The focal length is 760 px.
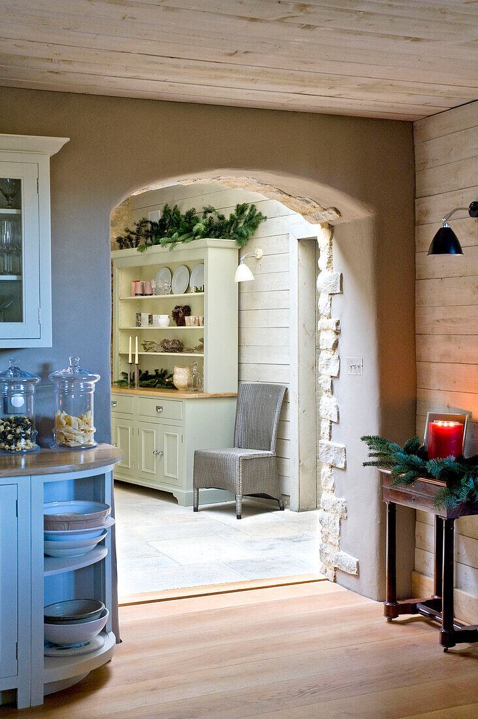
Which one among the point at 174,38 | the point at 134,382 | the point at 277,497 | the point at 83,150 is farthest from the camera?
the point at 134,382

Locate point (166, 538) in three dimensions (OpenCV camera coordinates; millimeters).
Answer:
(-510, 1251, 5332)

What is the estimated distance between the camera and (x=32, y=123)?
3.31 m

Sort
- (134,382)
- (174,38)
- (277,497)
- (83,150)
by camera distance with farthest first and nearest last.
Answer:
(134,382) → (277,497) → (83,150) → (174,38)

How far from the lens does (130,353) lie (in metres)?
7.43

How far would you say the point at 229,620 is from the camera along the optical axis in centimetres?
367

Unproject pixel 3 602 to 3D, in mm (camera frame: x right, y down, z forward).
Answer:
(-868, 894, 2807)

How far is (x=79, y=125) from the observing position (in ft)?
11.2

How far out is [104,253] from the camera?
3.51 meters

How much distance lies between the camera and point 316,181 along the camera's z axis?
3.85 meters

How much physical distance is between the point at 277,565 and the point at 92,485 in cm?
181

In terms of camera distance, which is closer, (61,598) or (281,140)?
(61,598)

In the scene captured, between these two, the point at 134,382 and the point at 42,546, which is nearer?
the point at 42,546

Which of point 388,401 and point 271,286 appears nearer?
point 388,401

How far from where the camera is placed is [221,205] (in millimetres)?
6891

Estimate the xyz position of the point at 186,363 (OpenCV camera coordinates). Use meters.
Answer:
(-0.50, 0.04, 7.19)

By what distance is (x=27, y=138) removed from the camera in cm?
310

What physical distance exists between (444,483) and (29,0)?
2409 millimetres

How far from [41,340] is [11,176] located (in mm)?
683

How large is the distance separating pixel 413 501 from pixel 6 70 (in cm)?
252

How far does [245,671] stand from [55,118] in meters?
2.49

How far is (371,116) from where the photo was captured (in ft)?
12.9

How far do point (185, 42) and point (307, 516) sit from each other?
13.4ft
